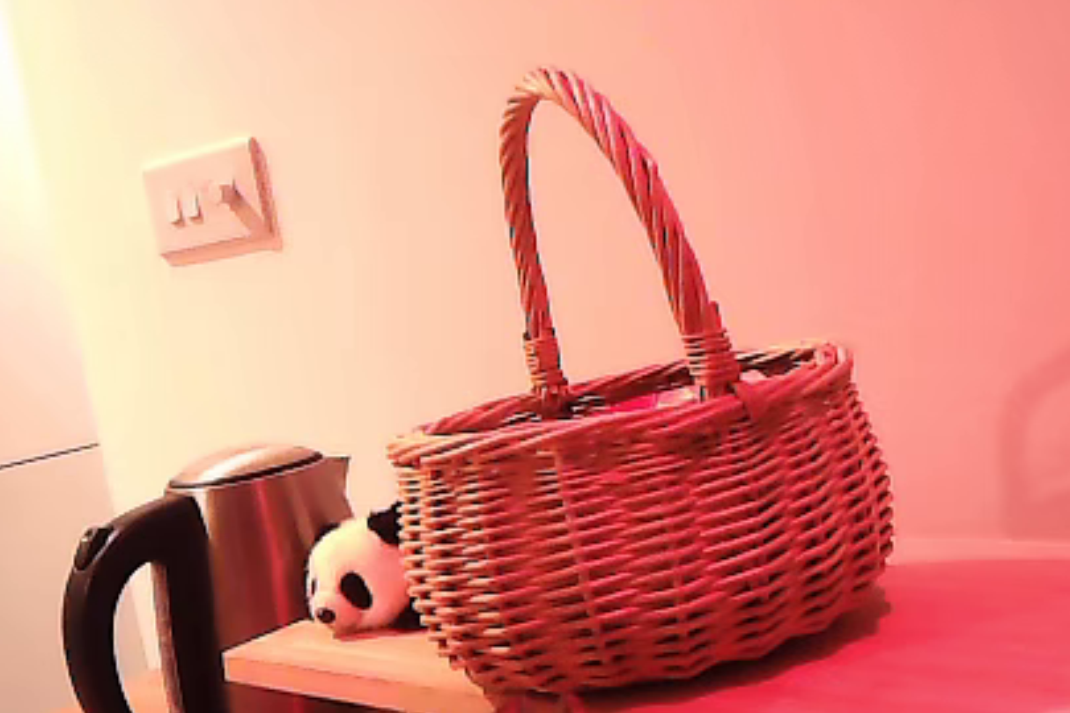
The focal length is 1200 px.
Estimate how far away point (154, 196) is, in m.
1.050
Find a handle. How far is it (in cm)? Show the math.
Pixel: (162, 534)
Edges: (69, 664), (219, 647)
Span in the image = sqrt((219 - 69)^2 + (664 - 647)^2) = 151 px
Real span: about 8.6 cm
Distance from the camera = focal length * real span / span in the image = 1200 * 8.6 / 151 = 68.3 cm
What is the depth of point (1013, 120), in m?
0.691
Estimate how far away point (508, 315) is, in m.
0.899
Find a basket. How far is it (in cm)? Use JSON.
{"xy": [606, 534], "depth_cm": 46.8}
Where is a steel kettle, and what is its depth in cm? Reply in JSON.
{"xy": [225, 540], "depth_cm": 73.7}
